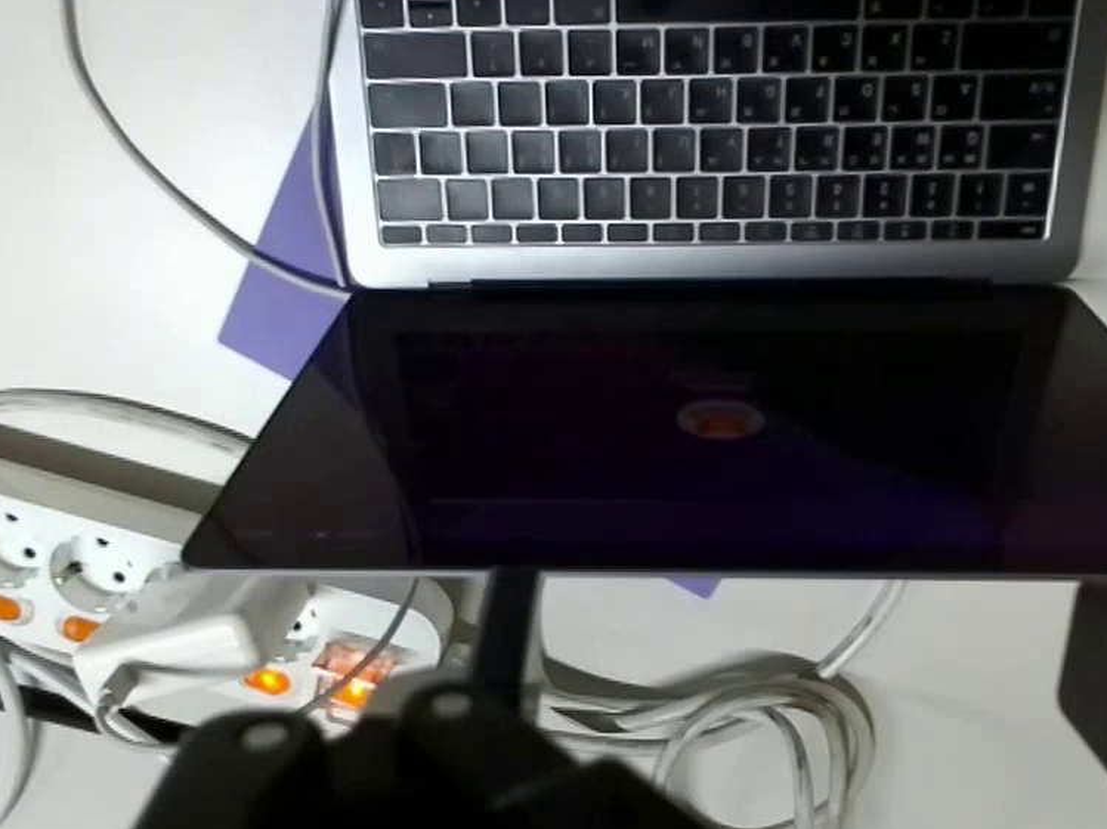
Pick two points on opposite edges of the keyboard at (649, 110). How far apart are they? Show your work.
Physical span ≈ 27.4 cm
Opposite edges: (368, 116), (1062, 103)
Span in pixels = √((1062 - 368)² + (116 - 103)²) = 694 px
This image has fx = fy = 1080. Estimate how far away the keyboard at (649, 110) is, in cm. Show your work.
Depth = focal length × physical span / span in pixels = 1080 × 27.4 / 694 = 42.6 cm
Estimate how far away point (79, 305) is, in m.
0.484
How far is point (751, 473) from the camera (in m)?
0.326
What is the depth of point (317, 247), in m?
0.467
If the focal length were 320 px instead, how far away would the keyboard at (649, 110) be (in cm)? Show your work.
Depth = focal length × physical span / span in pixels = 320 × 27.4 / 694 = 12.6 cm
